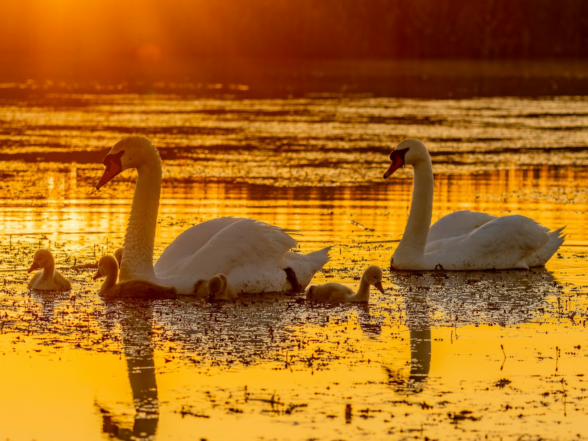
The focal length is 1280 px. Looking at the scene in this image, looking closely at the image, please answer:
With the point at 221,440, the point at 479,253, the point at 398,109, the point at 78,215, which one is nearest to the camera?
the point at 221,440

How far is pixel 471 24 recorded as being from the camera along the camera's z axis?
77.8 meters

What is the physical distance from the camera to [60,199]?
56.8 ft

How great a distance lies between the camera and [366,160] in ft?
76.4

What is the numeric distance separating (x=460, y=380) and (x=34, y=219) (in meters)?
8.09

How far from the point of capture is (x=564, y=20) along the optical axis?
78599 millimetres

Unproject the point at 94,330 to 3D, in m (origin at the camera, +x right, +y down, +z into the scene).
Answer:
(-1.54, 0.85, 9.88)

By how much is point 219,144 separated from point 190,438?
18551 millimetres

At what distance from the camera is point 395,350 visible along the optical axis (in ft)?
30.7

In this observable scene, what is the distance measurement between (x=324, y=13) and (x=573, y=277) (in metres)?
66.7

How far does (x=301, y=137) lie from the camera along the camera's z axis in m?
27.7

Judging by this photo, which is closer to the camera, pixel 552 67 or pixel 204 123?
pixel 204 123

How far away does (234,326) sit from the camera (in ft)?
32.9

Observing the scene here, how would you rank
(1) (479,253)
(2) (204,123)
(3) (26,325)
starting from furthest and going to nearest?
(2) (204,123) → (1) (479,253) → (3) (26,325)

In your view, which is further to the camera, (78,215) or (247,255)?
(78,215)

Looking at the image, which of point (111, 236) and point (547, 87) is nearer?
point (111, 236)

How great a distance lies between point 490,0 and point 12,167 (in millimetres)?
62440

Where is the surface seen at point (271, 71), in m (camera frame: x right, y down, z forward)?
(-1.02, -6.79, 58.40)

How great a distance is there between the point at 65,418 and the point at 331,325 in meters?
3.21

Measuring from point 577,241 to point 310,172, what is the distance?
7081 millimetres

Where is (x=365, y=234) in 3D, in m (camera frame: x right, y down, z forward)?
(0.82, 0.16, 14.74)

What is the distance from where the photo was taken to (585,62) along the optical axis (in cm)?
7137

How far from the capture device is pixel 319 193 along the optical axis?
719 inches
